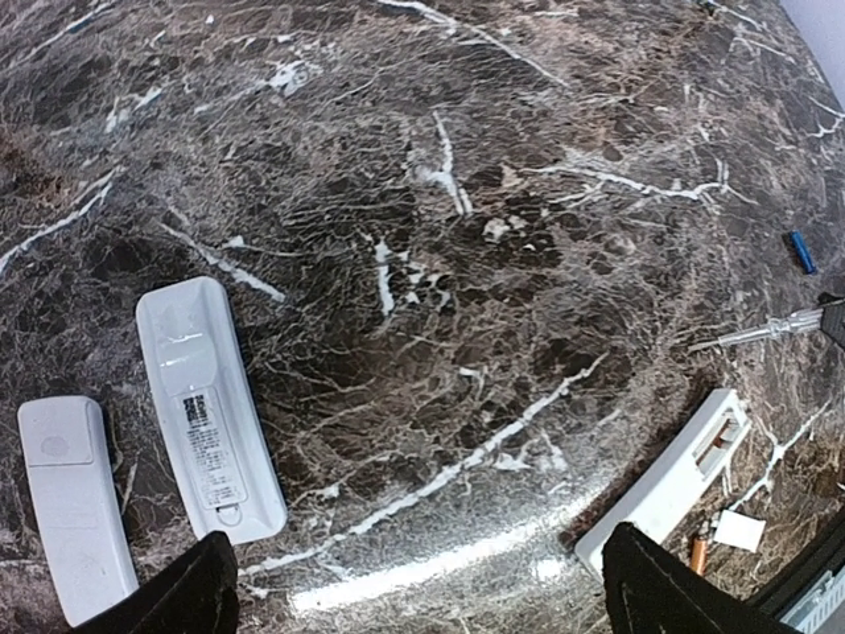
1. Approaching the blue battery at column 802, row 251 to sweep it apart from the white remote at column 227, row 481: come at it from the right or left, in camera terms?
left
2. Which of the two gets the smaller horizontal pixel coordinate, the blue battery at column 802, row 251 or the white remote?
the white remote
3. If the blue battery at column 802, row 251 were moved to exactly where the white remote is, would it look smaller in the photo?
no
